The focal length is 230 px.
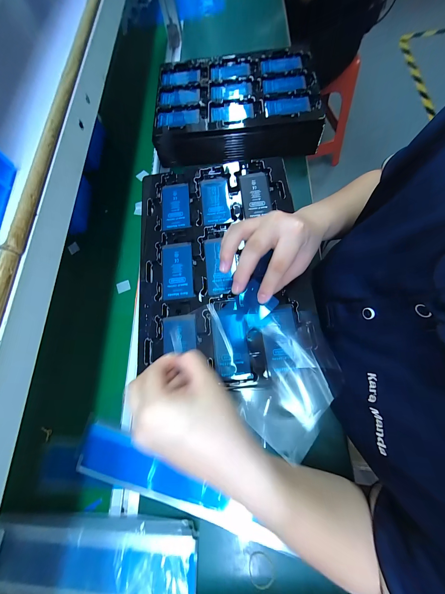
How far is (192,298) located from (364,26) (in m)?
1.25

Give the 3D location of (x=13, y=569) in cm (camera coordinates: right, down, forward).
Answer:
(-26.4, 34.4, 29.1)

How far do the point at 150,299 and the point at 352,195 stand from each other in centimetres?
32.4

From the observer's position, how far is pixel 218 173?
0.37m

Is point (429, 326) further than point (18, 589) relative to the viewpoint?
No

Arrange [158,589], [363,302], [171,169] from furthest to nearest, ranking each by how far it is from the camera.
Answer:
1. [171,169]
2. [158,589]
3. [363,302]

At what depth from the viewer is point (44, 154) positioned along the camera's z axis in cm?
23.6

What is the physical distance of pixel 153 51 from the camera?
727mm

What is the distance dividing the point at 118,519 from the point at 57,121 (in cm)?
50.1

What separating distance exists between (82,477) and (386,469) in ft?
1.28

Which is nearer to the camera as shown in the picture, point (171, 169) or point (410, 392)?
point (410, 392)

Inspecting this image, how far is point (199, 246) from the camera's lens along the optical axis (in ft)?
1.06

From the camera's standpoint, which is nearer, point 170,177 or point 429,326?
point 429,326

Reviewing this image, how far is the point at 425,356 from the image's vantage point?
0.18 m

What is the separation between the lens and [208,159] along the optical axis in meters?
0.49

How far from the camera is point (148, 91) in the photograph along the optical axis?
0.86 m

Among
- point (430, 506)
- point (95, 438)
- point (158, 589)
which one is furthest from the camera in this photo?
point (95, 438)

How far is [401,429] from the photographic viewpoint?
194mm

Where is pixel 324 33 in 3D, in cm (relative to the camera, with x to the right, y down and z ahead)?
(31.3, -80.4, 70.3)

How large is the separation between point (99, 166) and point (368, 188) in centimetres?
58.8

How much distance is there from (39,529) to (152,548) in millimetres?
157

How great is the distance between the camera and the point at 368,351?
229mm

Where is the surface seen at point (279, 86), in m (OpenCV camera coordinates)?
(0.115, -0.423, 0.464)
